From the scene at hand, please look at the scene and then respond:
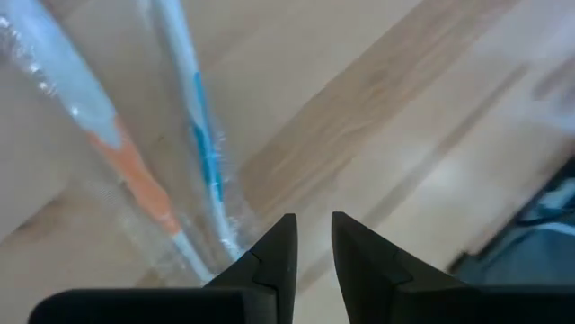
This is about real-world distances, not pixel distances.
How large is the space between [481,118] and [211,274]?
0.705 feet

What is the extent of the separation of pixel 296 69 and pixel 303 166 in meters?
0.052

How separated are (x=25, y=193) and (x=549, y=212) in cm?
39.3

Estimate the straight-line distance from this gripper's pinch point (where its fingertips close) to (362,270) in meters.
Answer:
0.040

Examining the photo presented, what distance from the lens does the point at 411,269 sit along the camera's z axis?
63 mm

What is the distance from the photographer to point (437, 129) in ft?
0.650

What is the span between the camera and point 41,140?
0.363 ft

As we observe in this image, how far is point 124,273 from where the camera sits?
0.465ft

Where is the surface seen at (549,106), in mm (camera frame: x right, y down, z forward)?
(221, -49, 244)

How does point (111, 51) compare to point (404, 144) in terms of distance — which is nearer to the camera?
point (111, 51)

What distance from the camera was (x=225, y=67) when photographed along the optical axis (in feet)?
0.424

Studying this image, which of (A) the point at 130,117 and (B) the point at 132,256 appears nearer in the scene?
(A) the point at 130,117

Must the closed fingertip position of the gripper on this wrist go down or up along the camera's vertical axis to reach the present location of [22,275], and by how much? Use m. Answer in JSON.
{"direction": "down", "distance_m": 0.028}

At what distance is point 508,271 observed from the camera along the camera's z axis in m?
0.285

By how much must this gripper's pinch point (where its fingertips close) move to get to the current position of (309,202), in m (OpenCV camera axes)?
(0.002, 0.003, 0.065)

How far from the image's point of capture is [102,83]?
0.112m

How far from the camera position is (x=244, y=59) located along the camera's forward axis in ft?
0.431

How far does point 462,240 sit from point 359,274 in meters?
0.235

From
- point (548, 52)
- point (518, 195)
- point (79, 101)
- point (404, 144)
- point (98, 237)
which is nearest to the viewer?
point (79, 101)

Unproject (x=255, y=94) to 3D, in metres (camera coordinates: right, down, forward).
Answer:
(-0.016, -0.034, 0.139)

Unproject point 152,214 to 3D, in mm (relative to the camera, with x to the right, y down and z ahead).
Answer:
(-65, 24, 137)

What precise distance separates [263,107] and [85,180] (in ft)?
0.274

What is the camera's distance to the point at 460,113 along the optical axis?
0.203 meters

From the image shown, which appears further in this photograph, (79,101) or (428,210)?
(428,210)

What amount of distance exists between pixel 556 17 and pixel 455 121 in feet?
0.354

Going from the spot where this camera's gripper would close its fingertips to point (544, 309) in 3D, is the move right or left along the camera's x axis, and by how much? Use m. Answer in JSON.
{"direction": "right", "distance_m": 0.021}

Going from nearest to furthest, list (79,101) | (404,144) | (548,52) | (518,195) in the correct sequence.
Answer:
(79,101) → (404,144) → (548,52) → (518,195)
